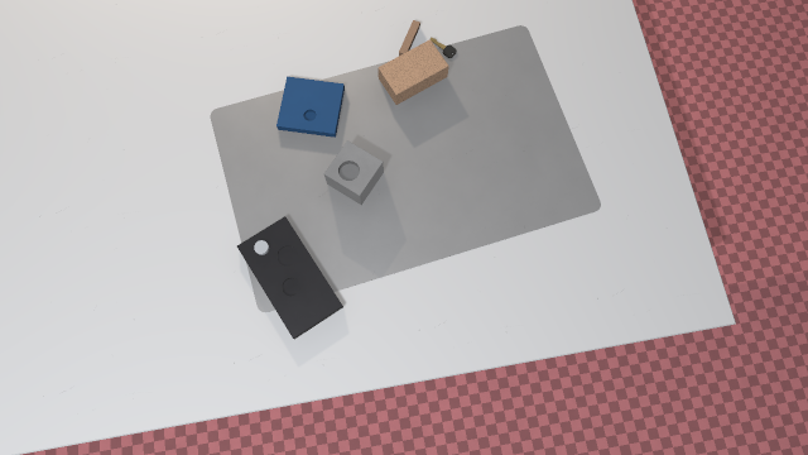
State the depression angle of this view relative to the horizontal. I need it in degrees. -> 75
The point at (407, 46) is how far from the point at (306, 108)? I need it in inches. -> 8
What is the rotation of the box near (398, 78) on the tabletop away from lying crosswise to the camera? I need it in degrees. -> 32
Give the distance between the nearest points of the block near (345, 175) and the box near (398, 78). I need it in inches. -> 4
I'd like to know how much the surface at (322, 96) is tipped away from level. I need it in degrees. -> 0
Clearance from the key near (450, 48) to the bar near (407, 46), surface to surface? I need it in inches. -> 1
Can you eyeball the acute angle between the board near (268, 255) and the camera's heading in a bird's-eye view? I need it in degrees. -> 35
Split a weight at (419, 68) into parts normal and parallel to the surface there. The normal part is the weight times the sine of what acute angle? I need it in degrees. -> 90
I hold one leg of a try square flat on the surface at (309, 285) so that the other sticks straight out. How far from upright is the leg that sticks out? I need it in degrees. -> 0
